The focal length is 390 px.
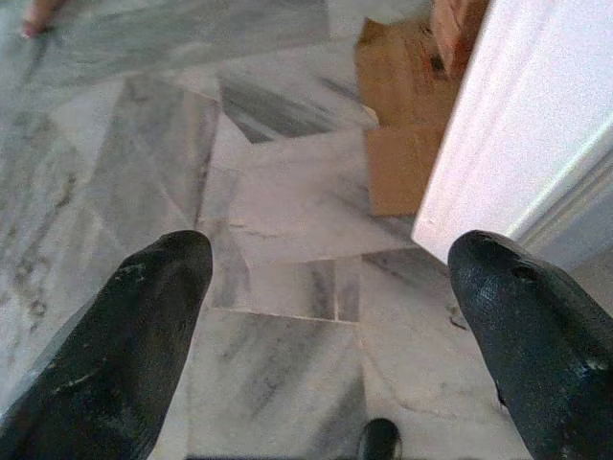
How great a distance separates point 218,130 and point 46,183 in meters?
0.459

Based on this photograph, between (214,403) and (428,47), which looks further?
(428,47)

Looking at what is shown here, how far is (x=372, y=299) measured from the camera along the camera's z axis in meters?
0.737

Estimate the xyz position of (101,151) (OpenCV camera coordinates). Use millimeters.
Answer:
(-537, -204, 988)

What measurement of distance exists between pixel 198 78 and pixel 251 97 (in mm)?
178

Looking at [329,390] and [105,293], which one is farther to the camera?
[329,390]

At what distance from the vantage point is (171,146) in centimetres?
96.4

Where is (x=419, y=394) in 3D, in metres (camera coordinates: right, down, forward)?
(0.188, 0.280, 0.658)

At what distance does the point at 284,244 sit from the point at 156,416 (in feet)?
2.436

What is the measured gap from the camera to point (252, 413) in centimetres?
68.6

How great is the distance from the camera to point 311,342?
0.721m

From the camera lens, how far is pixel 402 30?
1001 mm

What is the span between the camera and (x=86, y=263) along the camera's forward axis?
0.870 metres

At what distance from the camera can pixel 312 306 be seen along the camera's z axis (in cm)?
74.9

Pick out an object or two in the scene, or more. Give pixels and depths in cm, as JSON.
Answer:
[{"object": "floor", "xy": [152, 145], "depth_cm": 97.4}]

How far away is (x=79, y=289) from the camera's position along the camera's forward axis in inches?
33.35

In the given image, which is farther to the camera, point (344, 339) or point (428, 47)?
point (428, 47)

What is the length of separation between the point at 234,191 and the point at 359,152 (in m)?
0.300
